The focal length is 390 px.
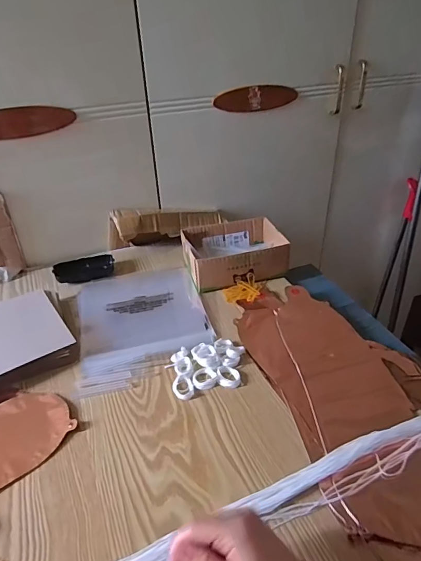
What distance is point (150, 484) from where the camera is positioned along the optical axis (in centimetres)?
44.9

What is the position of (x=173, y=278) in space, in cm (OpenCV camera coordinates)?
(-7.2, -0.3, 77.1)

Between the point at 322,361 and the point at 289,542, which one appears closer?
the point at 289,542

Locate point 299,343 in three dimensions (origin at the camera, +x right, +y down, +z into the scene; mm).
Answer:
(139, 98, 609)

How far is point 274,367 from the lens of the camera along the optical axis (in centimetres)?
57.8

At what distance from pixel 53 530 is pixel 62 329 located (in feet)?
0.942

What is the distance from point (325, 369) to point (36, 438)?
393mm

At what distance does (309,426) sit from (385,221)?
89.6 cm

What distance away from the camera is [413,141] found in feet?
3.395

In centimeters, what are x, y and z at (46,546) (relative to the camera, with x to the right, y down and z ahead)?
(-16.3, 26.5, 40.5)

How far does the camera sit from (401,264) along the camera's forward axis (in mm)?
1248

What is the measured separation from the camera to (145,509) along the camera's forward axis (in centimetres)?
42.8

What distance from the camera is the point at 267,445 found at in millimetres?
483

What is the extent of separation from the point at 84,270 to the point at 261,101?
1.666 ft

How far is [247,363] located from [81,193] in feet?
1.580

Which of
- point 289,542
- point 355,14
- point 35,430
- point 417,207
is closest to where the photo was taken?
point 289,542

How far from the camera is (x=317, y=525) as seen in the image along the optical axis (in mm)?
407

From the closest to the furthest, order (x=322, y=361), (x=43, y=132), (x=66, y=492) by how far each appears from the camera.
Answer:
(x=66, y=492) < (x=322, y=361) < (x=43, y=132)

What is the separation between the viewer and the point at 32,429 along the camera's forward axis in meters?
0.510

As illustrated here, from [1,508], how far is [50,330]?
10.03 inches

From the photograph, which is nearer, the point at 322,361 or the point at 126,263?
the point at 322,361

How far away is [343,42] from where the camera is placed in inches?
32.69

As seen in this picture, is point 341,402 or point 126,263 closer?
point 341,402
